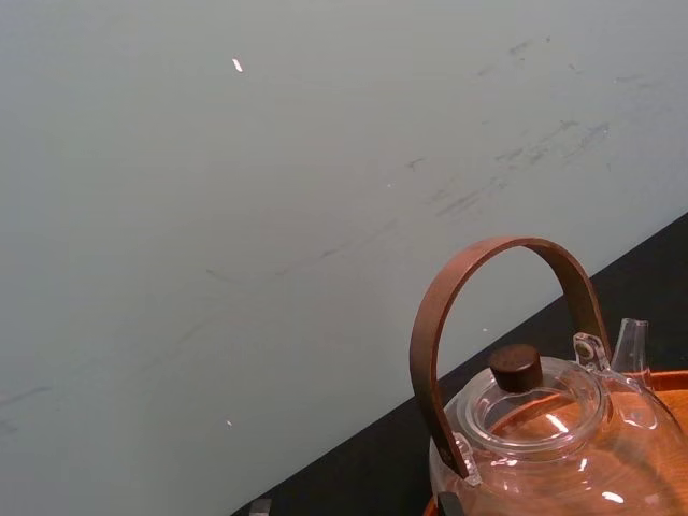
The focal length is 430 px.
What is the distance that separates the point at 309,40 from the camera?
0.37 meters

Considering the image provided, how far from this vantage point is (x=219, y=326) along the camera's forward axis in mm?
396

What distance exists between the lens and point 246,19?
0.35 meters

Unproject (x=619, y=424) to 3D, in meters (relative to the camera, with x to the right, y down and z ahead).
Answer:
(0.127, 0.078, 0.198)

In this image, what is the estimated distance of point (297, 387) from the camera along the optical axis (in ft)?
1.41

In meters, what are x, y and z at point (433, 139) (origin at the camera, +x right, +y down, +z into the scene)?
(0.084, -0.117, 0.418)

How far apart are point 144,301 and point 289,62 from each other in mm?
245

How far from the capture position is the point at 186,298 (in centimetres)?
38.3

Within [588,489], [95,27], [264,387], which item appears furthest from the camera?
[264,387]

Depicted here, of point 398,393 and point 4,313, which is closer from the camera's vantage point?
point 4,313

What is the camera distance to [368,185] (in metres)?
0.41

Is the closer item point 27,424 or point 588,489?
point 588,489

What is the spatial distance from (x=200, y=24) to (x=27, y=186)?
0.628 feet

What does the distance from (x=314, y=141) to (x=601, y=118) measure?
12.77 inches

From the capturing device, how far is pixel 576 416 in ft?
0.68

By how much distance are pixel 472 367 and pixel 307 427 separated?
0.18m

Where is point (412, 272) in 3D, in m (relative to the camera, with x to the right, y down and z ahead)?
(0.066, 0.015, 0.436)

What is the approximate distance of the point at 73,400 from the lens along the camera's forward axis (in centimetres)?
37.5

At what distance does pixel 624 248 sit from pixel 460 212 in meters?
0.23

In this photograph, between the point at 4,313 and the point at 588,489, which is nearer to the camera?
the point at 588,489

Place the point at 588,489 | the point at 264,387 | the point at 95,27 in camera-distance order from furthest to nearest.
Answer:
the point at 264,387 > the point at 95,27 > the point at 588,489

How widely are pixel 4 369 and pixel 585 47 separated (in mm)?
633

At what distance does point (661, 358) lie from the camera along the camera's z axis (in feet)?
0.99
